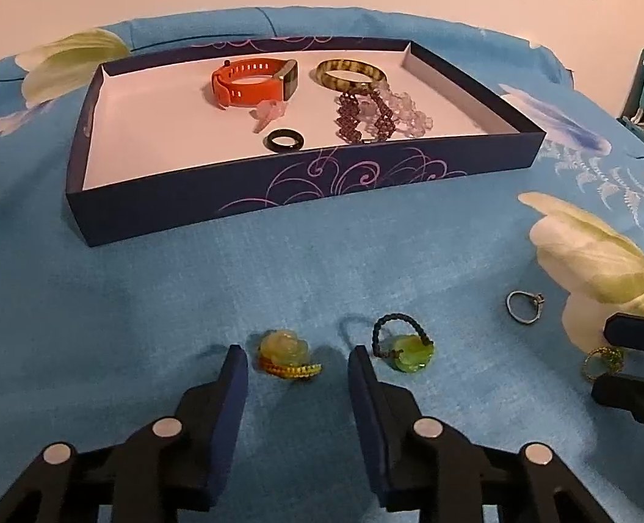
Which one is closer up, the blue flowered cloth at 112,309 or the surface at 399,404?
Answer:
the surface at 399,404
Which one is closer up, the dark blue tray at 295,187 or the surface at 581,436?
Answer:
the surface at 581,436
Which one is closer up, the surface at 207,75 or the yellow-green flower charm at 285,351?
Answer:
the yellow-green flower charm at 285,351
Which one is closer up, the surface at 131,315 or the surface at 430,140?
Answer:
the surface at 131,315
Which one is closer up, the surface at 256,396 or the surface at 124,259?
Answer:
the surface at 256,396
